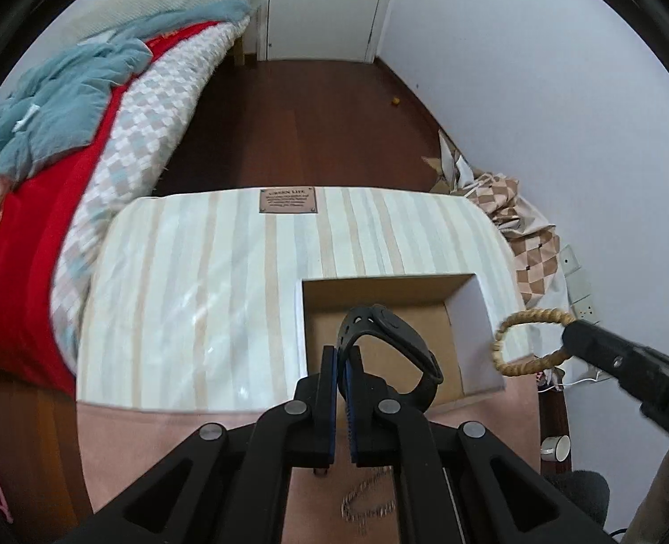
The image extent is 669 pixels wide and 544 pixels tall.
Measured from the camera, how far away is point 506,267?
34.4 cm

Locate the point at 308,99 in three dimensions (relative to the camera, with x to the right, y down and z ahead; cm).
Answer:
(-15.1, -97.5, 132.0)

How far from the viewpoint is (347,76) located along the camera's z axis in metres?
1.56

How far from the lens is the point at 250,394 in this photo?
0.770 ft

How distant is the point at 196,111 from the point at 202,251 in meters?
1.37

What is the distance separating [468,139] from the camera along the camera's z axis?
1048mm

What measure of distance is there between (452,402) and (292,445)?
9.23 inches

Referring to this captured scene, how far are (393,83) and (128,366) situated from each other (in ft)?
6.87

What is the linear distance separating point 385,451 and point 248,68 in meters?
2.21

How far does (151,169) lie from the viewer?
38.4 centimetres

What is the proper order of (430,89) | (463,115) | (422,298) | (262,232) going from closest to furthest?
(422,298), (262,232), (463,115), (430,89)

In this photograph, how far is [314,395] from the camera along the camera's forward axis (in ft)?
0.30

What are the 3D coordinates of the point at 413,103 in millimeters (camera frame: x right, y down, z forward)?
(484, -1050, 1410)

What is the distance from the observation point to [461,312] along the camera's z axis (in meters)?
0.27

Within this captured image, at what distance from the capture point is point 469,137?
3.397 feet

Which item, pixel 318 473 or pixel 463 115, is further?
pixel 463 115

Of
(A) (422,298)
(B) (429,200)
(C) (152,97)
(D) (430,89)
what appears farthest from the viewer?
(D) (430,89)

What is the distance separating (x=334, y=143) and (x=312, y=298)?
107.1 centimetres

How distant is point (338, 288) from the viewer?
0.799ft

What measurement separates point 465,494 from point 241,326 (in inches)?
9.99

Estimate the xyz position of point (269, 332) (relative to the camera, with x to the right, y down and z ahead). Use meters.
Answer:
(-0.066, 0.061, 0.266)

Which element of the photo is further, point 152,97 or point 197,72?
point 197,72
